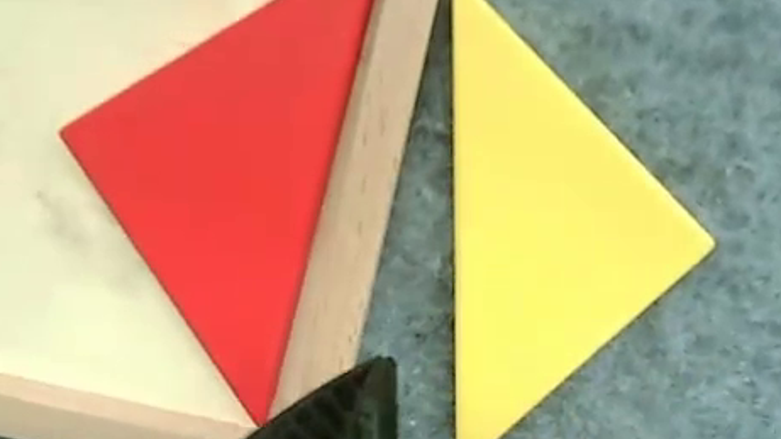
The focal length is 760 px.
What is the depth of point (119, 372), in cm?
16.0
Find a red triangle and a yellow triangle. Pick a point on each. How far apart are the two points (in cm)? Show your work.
Red triangle: at (209, 160), depth ≈ 14.1 cm
Yellow triangle: at (573, 238), depth ≈ 14.5 cm
Gap across the image ≈ 6.9 cm
Depth gap = 14.5 − 14.1 = 0.4 cm
Straight-line distance = √(gap across the image² + depth gap²) = √(6.9² + 0.4²) = 6.9 cm
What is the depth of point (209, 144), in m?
0.14
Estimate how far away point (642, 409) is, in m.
0.16
